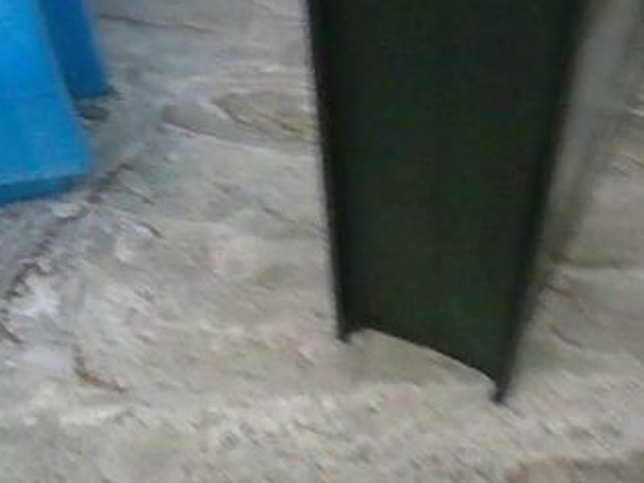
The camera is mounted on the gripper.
the dark upright strip near (466, 60) distance to camera ... 4.9 inches.
the spot at pixel (247, 66) distance from viewpoint ... 10.6 inches.
the spot at pixel (108, 52) observed depth ... 11.0 inches.
the spot at pixel (354, 338) camera range ... 7.6 inches.
the spot at pixel (573, 95)/the spot at pixel (128, 165) closer to camera ... The spot at pixel (573, 95).
the spot at pixel (482, 136) depth (from camera) ... 5.2 inches.
